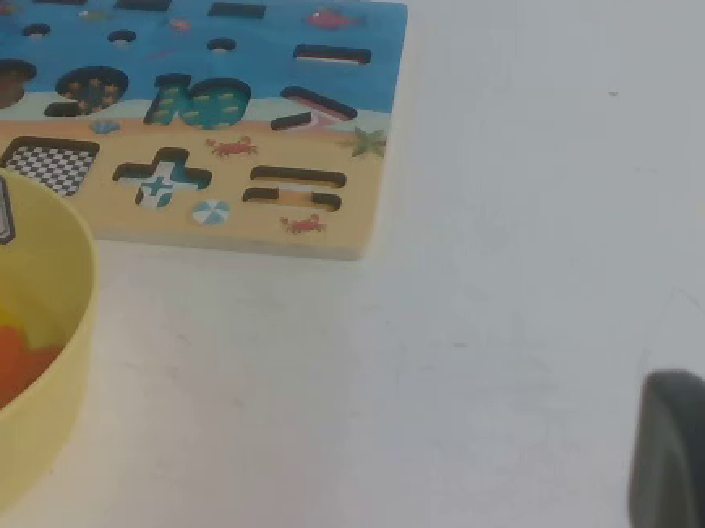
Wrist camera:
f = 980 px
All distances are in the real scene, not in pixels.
measured distance point (668, 264) to point (260, 240)	13.8 cm
depth reading for point (260, 240)	33.7 cm
point (611, 72) z-depth	42.3 cm
depth at point (668, 264)	33.0 cm
range point (499, 151) to point (478, 198)	3.1 cm
